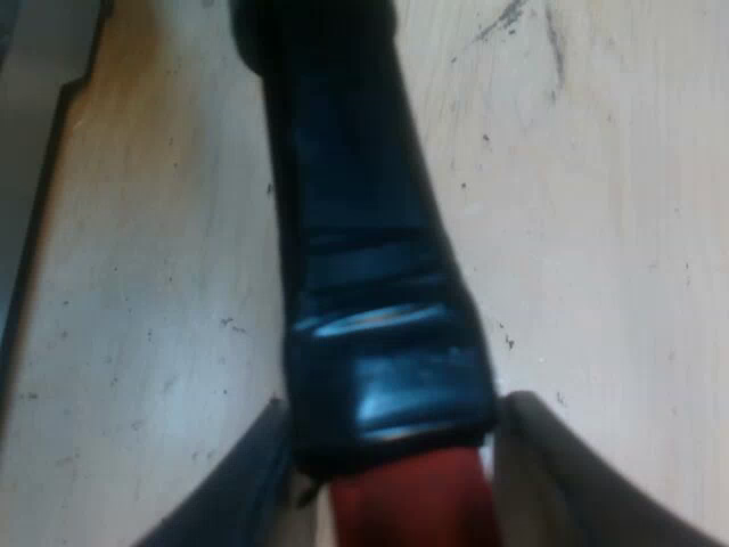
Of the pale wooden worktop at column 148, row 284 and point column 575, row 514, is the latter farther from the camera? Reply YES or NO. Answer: NO.
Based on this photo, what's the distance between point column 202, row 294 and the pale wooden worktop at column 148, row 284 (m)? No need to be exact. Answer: 0.02
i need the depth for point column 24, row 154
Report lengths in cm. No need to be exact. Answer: 23
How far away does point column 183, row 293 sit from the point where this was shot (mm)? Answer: 249
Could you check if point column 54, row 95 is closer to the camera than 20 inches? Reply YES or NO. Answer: YES.
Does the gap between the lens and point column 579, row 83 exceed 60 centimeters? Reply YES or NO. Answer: NO.
